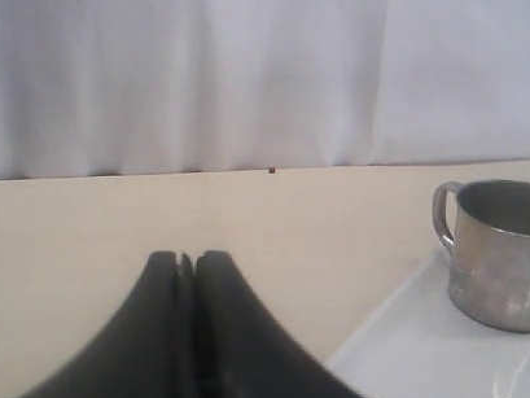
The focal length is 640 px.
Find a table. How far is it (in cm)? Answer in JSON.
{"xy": [83, 224], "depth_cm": 59.5}
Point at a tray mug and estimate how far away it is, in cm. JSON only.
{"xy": [509, 258], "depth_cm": 41.7}
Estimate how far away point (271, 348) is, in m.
0.083
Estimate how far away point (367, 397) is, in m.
0.388
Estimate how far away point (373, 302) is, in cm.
47.7
